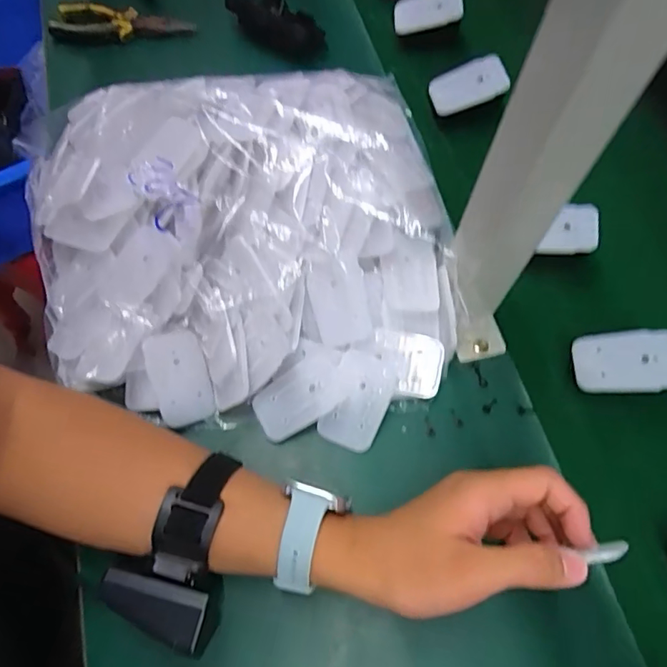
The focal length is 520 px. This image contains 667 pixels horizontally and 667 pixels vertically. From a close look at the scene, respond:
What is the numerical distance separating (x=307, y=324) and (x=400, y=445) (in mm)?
114

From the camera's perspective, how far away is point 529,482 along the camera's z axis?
0.297 meters

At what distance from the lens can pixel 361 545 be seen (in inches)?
11.43

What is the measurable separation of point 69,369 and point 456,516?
0.284 m

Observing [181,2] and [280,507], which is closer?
[280,507]

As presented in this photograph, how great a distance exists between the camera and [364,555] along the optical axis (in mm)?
286

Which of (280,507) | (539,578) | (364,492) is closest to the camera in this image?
(539,578)

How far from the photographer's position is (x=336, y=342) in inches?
15.57

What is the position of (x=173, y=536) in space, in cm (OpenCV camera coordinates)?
(-9.3, 11.9, 29.5)

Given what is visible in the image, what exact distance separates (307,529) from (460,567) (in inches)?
3.46

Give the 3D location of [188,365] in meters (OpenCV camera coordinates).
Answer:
(-0.110, 0.025, 0.389)

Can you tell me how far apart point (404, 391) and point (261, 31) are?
1.364 feet

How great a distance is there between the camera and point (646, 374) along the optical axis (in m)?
0.385

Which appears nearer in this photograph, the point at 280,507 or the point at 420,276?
the point at 280,507

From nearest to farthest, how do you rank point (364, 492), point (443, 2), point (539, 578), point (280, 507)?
point (539, 578)
point (280, 507)
point (364, 492)
point (443, 2)

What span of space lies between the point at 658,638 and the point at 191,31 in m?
0.679

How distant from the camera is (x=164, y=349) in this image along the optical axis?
1.262ft

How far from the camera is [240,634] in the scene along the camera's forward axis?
33.6 centimetres

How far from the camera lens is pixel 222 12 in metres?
0.566

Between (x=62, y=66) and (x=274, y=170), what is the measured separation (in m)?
0.352

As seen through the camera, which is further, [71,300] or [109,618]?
[71,300]

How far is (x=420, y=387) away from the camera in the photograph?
0.391m

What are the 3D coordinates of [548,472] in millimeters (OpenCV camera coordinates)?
(123, 80, 300)
